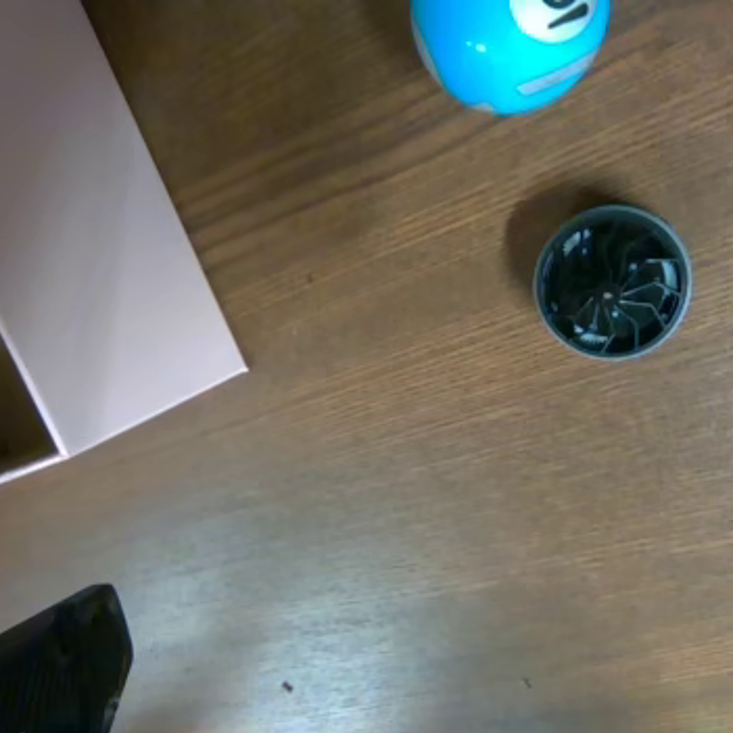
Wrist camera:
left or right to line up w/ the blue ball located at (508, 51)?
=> right
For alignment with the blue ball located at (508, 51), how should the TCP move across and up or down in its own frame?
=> right by 0.6 in and up by 2.9 in
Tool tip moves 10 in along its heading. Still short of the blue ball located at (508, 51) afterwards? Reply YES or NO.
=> NO
